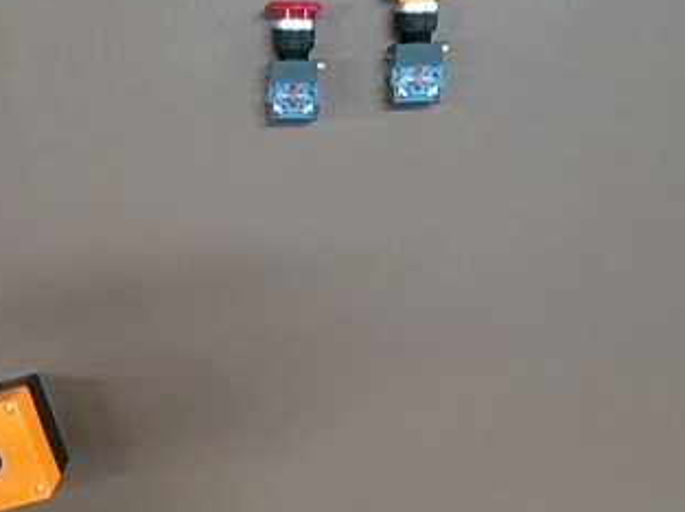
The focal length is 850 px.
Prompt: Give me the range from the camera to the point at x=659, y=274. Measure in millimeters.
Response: It's about 654 millimeters away.

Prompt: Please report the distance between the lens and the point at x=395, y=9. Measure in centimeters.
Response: The depth is 60.5 centimeters.

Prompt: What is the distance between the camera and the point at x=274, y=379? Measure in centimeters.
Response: Close to 64.2 centimeters.

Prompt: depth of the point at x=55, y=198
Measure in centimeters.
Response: It's 60.5 centimeters away.

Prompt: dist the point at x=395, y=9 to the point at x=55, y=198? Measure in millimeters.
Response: Close to 274 millimeters.

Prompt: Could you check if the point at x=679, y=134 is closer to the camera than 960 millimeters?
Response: yes

